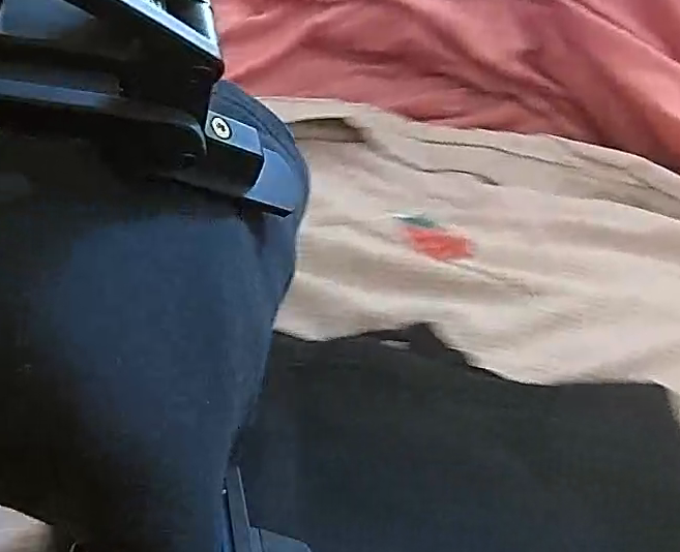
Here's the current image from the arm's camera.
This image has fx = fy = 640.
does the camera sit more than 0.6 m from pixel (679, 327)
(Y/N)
N
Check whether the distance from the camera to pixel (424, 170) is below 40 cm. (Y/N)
N
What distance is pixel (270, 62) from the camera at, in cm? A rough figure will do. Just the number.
57
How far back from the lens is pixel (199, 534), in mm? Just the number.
84
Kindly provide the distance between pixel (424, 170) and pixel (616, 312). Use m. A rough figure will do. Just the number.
0.21
